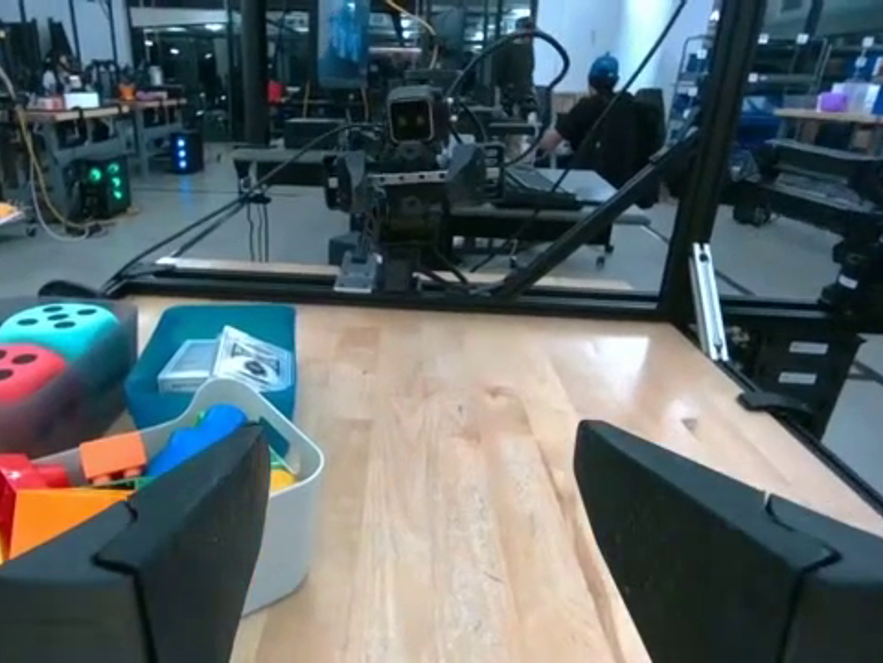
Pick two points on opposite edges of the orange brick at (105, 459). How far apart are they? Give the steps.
Real size ≈ 3.4 cm
Opposite edges: (81, 464), (144, 452)
Size in the image = √((144 - 81)² + (464 - 452)²) = 64 px
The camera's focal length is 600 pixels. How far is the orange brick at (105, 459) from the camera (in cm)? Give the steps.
Depth = focal length · real size / size in the image = 600 · 3.4 / 64 = 31.9 cm
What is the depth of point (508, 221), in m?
1.119
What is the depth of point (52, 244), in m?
3.575
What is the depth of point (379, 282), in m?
0.805
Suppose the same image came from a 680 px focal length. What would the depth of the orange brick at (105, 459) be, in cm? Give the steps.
Depth = focal length · real size / size in the image = 680 · 3.4 / 64 = 36.1 cm
